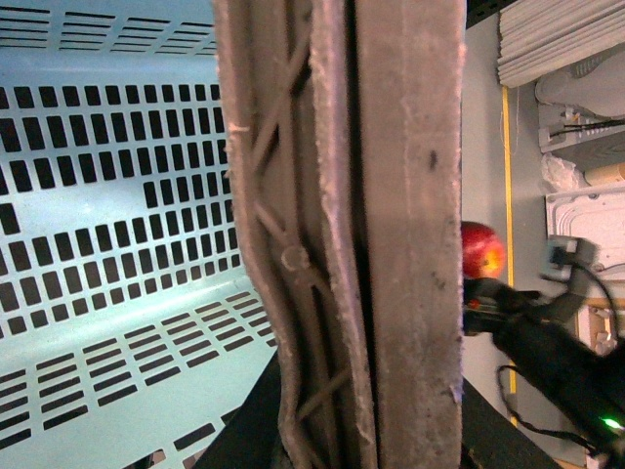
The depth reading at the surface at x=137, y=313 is 32.0 cm.
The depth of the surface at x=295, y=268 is 7.2 cm.
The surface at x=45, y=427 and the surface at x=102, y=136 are 19.0 cm apart.
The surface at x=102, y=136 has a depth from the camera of 27.6 cm.
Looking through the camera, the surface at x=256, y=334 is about 31.0 cm away.
